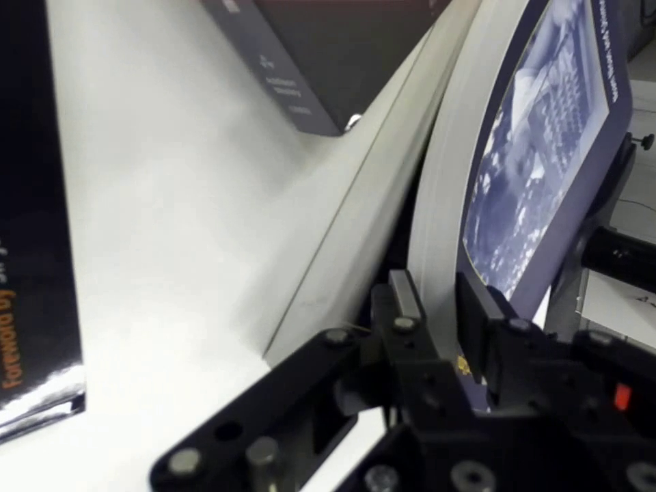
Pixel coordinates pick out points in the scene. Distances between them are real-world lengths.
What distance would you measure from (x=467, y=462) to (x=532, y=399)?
34 millimetres

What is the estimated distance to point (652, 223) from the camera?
8.204 feet

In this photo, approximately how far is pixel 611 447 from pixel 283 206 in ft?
0.42

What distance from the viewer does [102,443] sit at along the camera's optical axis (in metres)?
0.16

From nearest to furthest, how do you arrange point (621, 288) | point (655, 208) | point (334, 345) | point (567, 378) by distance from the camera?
1. point (567, 378)
2. point (334, 345)
3. point (655, 208)
4. point (621, 288)

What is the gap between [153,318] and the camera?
15.6 cm

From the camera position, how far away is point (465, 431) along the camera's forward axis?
81 millimetres

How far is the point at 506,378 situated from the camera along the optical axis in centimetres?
11.2

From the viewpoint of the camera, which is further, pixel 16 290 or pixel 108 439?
pixel 108 439

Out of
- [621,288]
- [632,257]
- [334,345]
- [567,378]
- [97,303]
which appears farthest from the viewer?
[621,288]

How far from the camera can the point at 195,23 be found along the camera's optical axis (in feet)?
0.43

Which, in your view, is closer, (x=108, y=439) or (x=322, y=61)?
(x=322, y=61)

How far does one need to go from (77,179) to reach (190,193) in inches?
1.30

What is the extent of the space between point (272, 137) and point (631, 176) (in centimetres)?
295.0

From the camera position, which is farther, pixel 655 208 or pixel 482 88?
pixel 655 208

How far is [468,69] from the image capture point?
16.1cm

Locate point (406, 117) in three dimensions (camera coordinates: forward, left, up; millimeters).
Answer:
(197, -33, 55)

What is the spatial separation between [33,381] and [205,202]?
0.224ft

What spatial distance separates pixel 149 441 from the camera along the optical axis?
173 mm

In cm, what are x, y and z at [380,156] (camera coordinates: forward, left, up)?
(19.8, -2.2, 3.8)

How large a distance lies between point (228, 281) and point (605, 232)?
240.9 centimetres

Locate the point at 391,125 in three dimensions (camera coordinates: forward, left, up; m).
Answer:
(0.198, -0.027, 0.051)

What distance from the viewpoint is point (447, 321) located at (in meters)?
0.16
